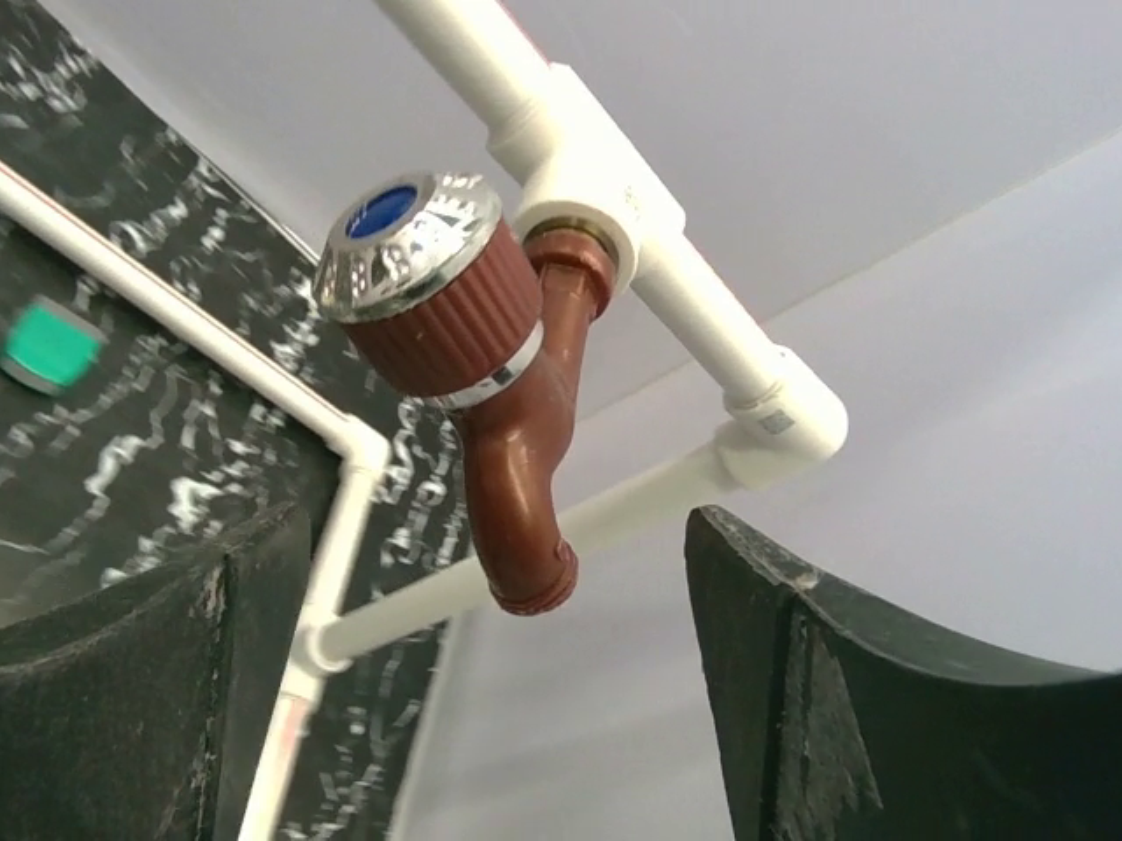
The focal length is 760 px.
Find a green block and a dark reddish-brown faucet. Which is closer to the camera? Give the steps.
Green block: at (55, 342), depth ≈ 46.0 cm
Dark reddish-brown faucet: at (463, 305), depth ≈ 13.1 cm
Compare the depths: 13.1 < 46.0
Closer: dark reddish-brown faucet
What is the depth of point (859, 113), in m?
0.584
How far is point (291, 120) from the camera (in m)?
0.653
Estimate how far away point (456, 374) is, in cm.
13.8
